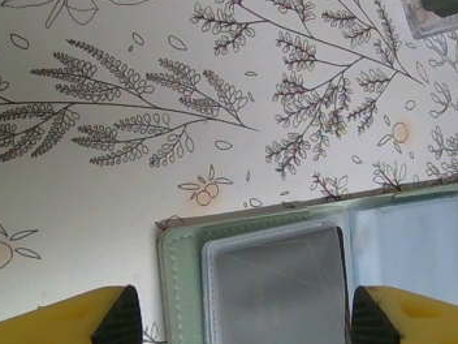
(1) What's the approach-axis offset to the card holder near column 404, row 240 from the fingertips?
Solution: 0.091 meters
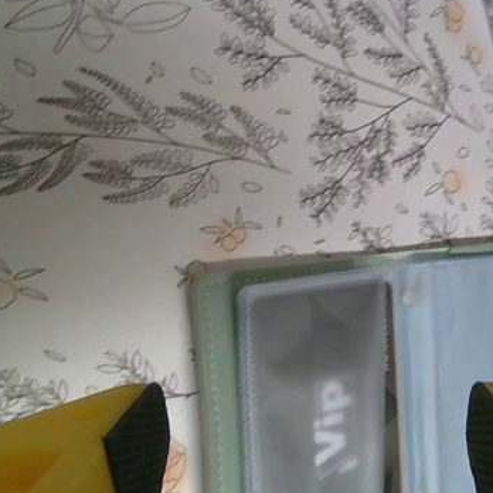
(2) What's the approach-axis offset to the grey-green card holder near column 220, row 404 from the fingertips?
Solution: 0.047 meters
